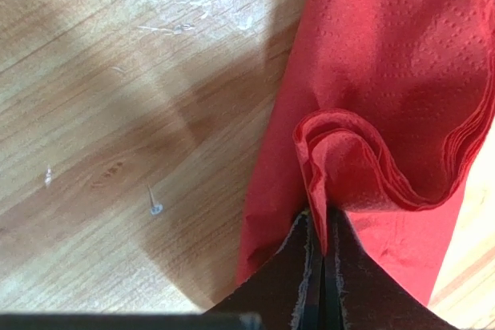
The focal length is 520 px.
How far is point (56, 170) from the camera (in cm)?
10.9
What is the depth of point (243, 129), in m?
0.129
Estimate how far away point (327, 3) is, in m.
0.113
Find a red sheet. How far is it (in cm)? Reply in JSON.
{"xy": [384, 109], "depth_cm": 12.4}
